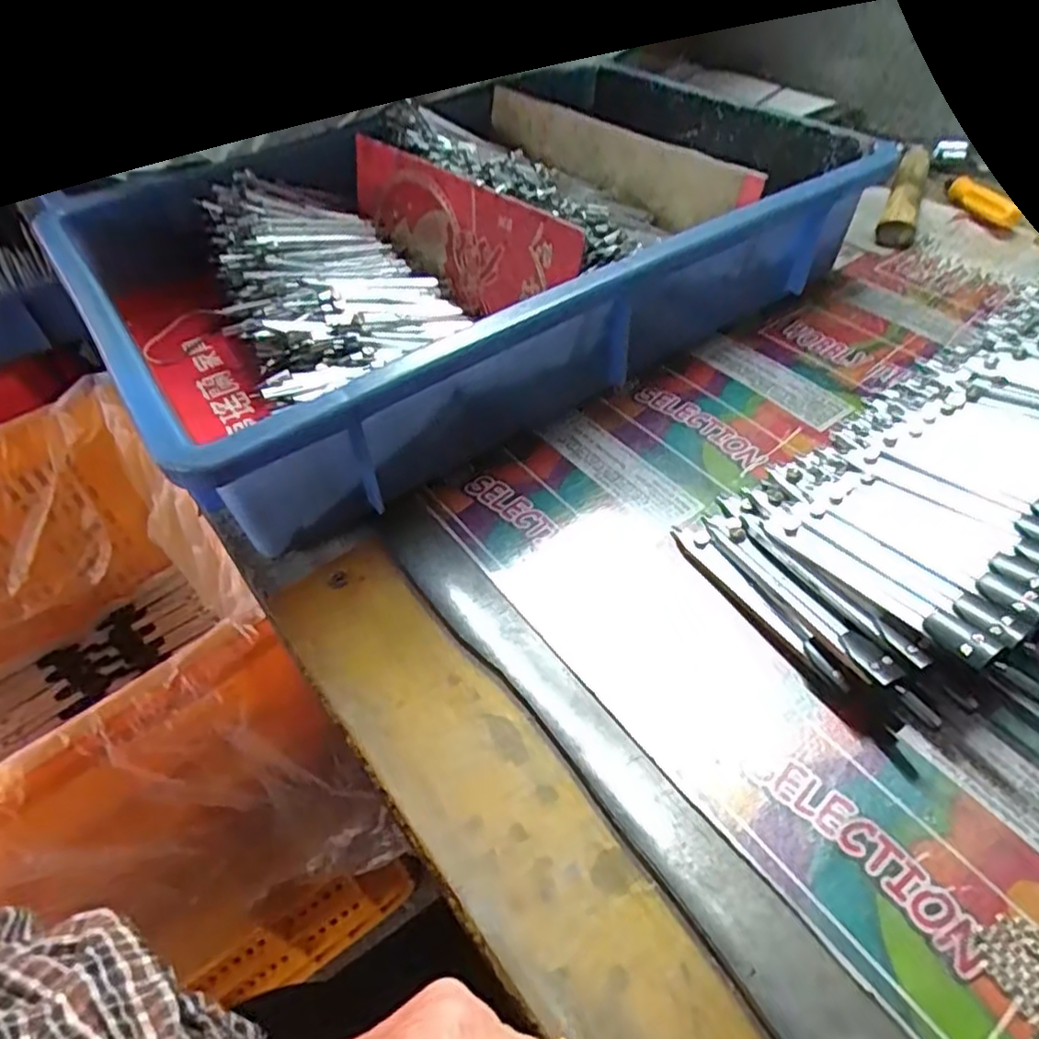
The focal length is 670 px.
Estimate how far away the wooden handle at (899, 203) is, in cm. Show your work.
Endpoints: (923, 147), (890, 249)
Actual size ≈ 7.9 cm
Apparent size = √((923 − 890)² + (249 − 147)²) = 107 px
Depth = focal length × actual size ÷ apparent size = 670 × 7.9 ÷ 107 = 49.5 cm
